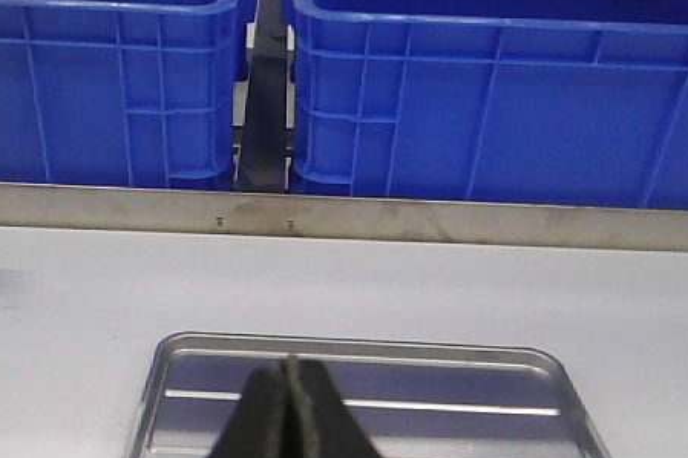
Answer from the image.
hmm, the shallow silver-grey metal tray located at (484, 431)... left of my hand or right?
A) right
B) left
A)
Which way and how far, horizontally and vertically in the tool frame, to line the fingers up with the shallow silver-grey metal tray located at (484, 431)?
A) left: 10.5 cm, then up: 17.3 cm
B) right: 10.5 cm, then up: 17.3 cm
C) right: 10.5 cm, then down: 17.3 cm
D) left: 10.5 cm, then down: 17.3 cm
C)
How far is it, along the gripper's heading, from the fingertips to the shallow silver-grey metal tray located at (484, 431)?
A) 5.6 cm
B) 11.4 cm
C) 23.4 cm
C)
